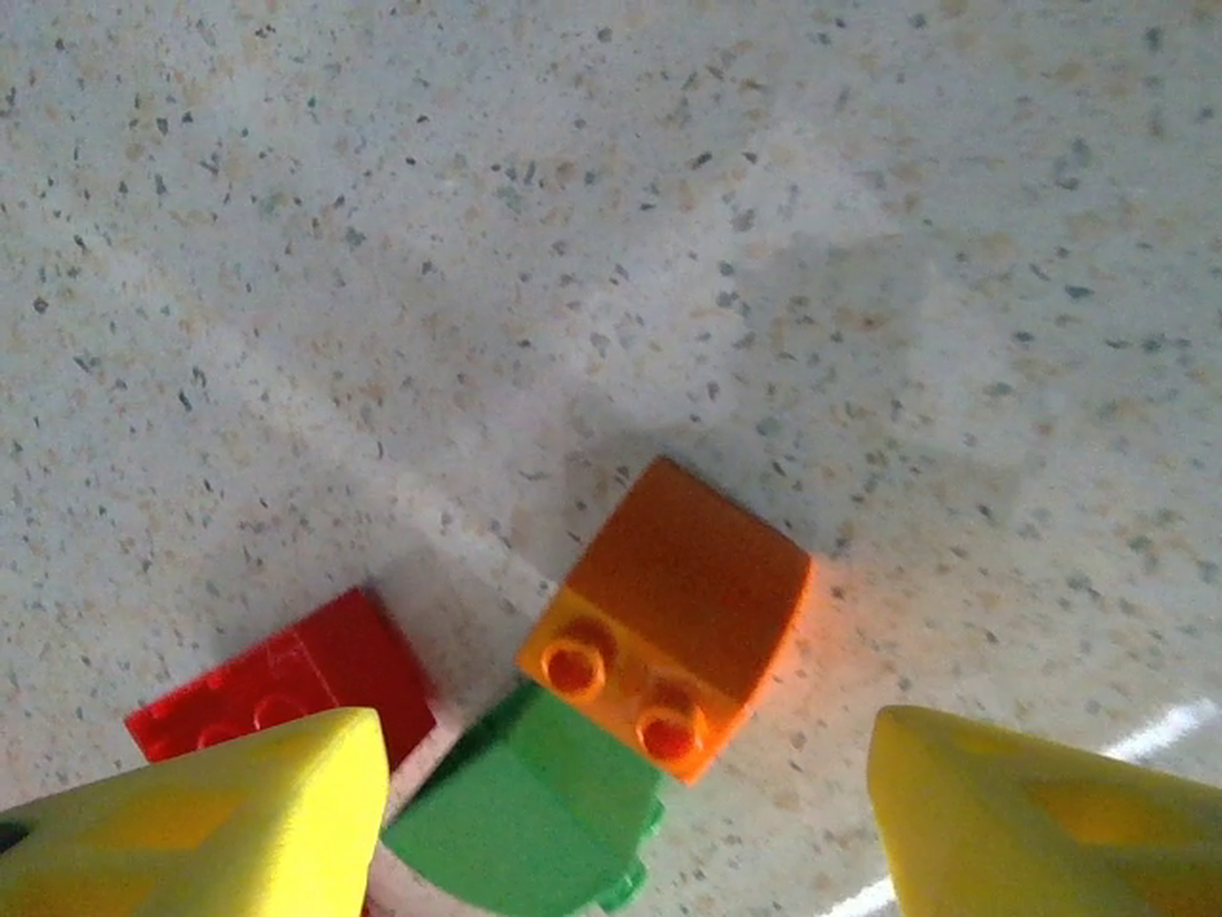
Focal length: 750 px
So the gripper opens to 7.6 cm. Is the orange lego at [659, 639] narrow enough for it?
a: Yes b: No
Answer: a
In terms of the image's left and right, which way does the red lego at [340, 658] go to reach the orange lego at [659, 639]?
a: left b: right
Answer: b
